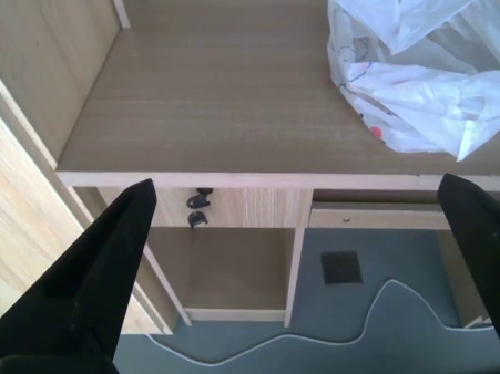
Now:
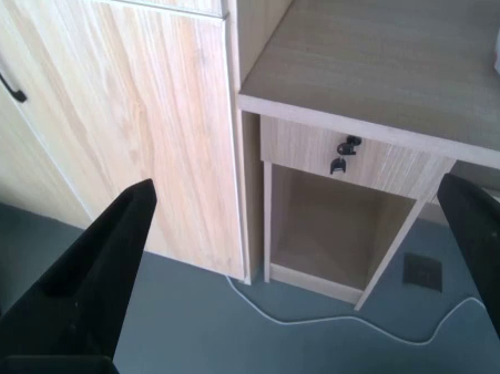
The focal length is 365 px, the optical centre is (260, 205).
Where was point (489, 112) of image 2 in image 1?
[332, 129]
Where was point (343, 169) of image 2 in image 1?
[204, 220]
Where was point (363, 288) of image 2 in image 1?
[283, 306]
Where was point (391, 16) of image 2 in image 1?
[224, 38]
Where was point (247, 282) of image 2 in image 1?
[168, 332]
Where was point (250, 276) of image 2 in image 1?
[168, 326]
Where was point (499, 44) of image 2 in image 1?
[329, 54]
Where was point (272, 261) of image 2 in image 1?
[185, 307]
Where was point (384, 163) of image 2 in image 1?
[244, 203]
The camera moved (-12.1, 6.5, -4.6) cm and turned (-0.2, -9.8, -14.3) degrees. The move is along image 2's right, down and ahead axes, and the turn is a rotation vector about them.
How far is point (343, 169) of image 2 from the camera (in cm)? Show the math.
Match in image 1: (204, 220)
Lens distortion: small
Corrected for the turn = (204, 220) rotated by (0.2, 9.8, 14.3) degrees = (264, 212)
Parallax in x = 264 − 343 = -79 px
Pixels from centre = 264 − 260 = 4 px
Depth = (focal length × move right − pixels from centre × move ahead) ÷ parallax = (365 × (-12.1) − 4 × (-4.6)) ÷ (-79) = (-4416.5 − (-18.4)) ÷ (-79) = -4398.1 ÷ (-79) = 55.7 cm
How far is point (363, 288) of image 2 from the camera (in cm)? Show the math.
Match in image 1: (283, 306)
Lens distortion: small
Corrected for the turn = (283, 306) rotated by (0.2, 9.8, 14.3) degrees = (320, 317)
Parallax in x = 320 − 363 = -43 px
Pixels from centre = 320 − 260 = 60 px
Depth = (focal length × move right − pixels from centre × move ahead) ÷ parallax = (365 × (-12.1) − 60 × (-4.6)) ÷ (-43) = (-4416.5 − (-276)) ÷ (-43) = -4140.5 ÷ (-43) = 96.3 cm
